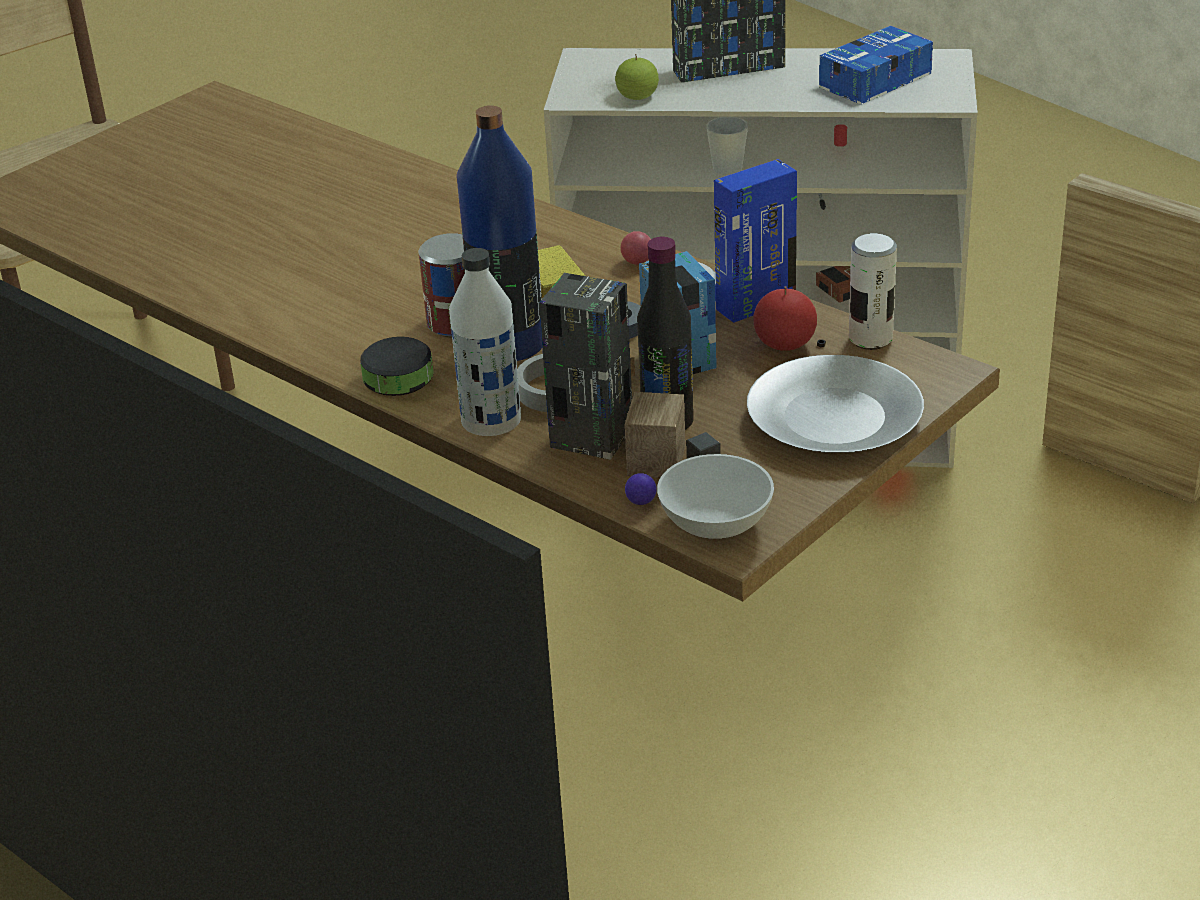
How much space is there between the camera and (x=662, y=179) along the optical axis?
11.151 feet

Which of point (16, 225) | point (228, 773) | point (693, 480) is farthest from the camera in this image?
point (16, 225)

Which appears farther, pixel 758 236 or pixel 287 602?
pixel 758 236

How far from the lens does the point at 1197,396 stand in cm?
339.9

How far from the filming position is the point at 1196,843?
285.5 cm

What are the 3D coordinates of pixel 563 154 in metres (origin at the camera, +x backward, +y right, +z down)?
(-3.496, -0.065, -0.525)

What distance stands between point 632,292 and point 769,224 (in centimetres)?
21.7

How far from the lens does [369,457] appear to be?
376.1cm

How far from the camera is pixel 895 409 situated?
2.25 m

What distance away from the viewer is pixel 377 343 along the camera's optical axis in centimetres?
236.8

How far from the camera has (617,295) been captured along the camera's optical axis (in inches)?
83.77

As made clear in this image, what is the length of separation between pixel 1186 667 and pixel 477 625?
174.5cm

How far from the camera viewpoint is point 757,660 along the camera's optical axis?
3.23m

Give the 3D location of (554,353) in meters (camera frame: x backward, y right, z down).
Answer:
(-2.153, -0.050, -0.106)

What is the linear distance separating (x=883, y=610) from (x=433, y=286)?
4.056ft

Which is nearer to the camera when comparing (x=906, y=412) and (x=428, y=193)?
(x=906, y=412)

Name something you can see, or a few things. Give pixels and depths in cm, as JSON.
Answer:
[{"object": "box", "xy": [586, 364], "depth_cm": 214.4}]

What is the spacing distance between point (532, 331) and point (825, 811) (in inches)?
38.63
